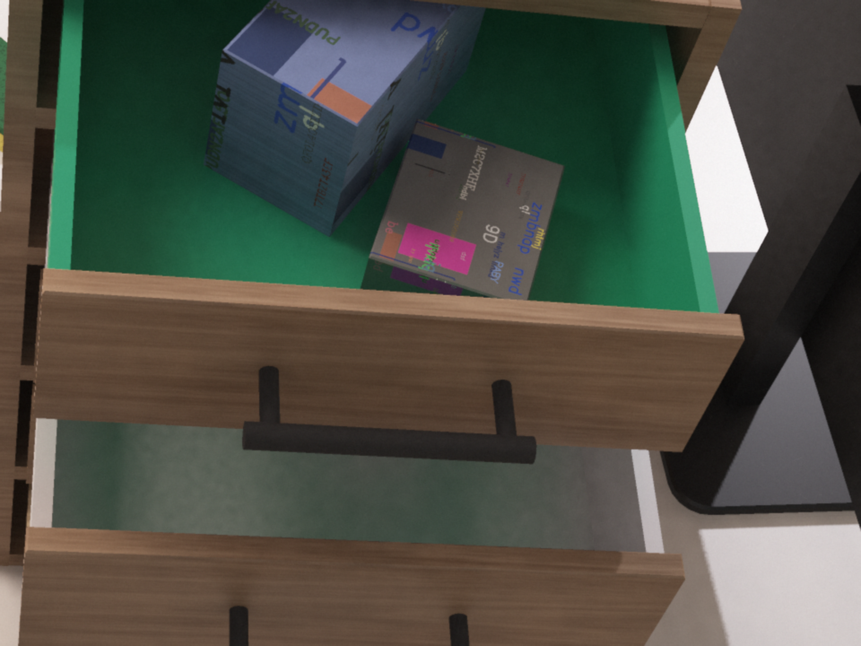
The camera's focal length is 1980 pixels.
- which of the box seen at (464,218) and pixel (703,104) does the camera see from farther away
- Given the box seen at (464,218) and pixel (703,104), the farther one from the lens is pixel (703,104).
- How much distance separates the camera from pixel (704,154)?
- In this image, the depth of pixel (704,154) is roughly 153.7 cm.
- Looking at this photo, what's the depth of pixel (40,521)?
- Looking through the camera, pixel (40,521) is about 79.7 cm away.
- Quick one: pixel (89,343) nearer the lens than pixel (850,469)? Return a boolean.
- True
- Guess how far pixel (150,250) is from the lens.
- Pixel (150,250) appears at a camera distance of 84.5 cm.
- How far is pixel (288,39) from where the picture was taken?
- The range from the camera to pixel (288,39) is 83.0 cm.
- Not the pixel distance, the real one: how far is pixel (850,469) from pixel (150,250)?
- As the crow flies, pixel (850,469) to pixel (150,250) is 57.8 cm.
